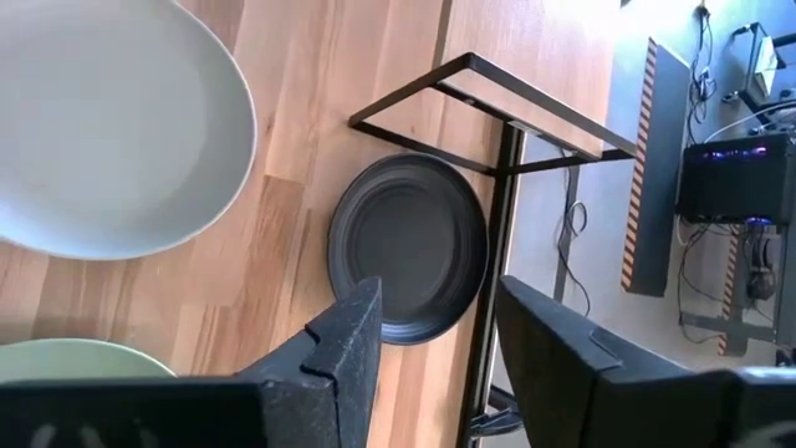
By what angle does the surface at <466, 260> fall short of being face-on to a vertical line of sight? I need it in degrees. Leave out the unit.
32

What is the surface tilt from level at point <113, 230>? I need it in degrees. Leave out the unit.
35

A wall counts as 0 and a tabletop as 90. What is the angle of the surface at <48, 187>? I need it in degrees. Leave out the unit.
89

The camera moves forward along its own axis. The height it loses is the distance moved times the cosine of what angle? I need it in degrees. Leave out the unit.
32

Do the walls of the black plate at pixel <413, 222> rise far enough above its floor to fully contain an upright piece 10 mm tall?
Yep.

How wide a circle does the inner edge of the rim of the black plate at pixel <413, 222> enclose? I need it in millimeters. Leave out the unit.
180

